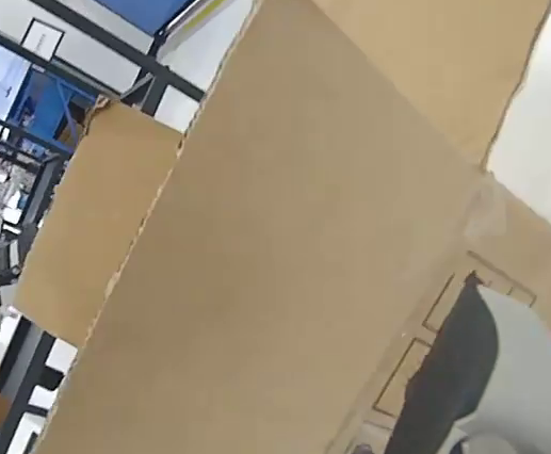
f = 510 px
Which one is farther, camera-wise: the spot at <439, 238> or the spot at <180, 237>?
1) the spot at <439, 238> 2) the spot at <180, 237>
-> 1
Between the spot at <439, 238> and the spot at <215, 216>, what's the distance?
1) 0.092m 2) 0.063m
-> 1
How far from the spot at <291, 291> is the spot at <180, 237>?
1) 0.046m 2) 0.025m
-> 1
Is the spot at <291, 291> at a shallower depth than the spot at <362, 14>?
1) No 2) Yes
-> 2
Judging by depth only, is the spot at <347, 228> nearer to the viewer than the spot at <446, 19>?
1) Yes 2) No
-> 1
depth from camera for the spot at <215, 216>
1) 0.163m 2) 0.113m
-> 1
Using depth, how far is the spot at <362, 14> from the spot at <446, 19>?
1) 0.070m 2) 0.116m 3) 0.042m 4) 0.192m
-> 1
